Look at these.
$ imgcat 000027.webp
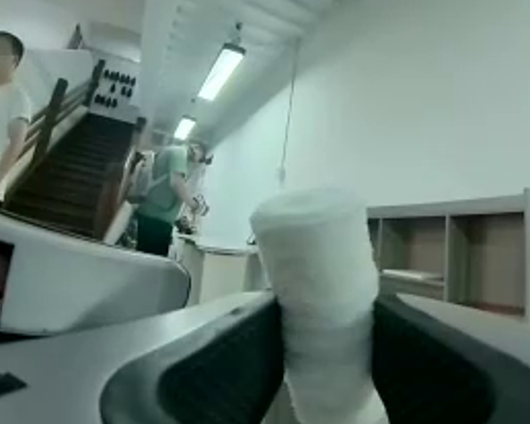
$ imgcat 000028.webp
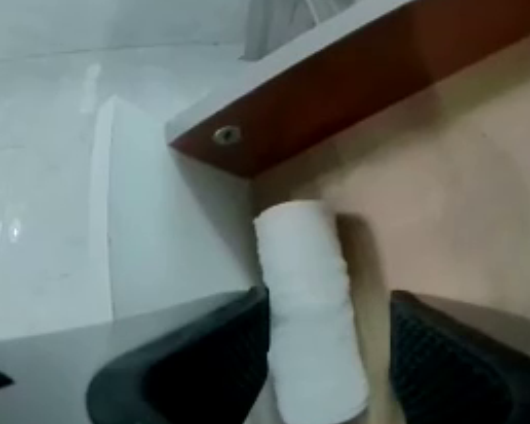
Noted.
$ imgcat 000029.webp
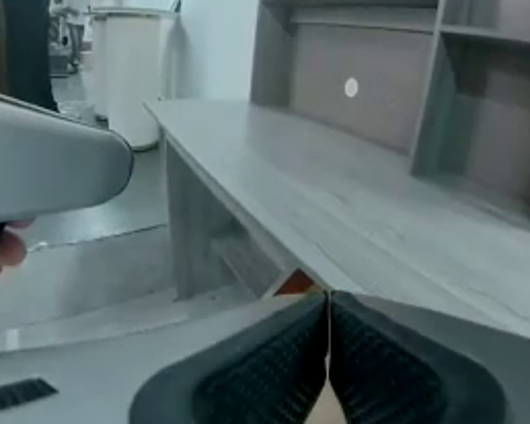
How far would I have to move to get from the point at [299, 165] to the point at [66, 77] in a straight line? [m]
About 4.195m
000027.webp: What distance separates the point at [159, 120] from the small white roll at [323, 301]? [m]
About 5.308m
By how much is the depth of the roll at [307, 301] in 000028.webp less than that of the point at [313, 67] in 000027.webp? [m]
1.982m
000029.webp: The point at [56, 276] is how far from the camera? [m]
About 0.982m
